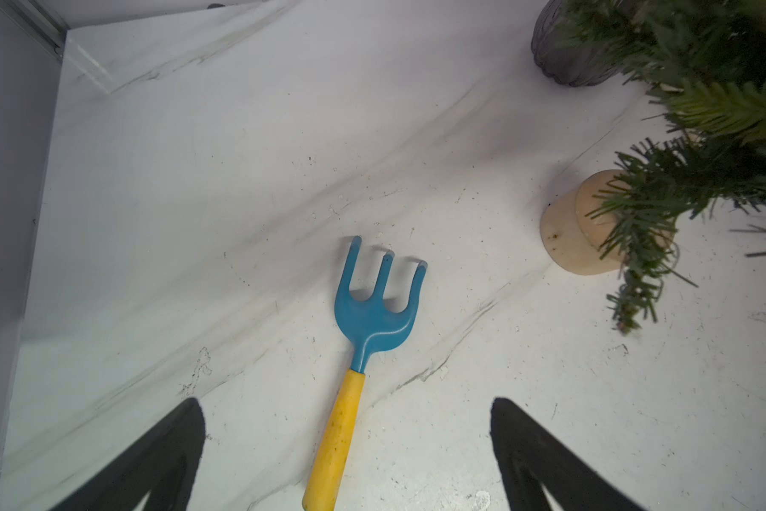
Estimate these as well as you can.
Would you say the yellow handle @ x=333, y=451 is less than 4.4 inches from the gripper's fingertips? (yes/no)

no

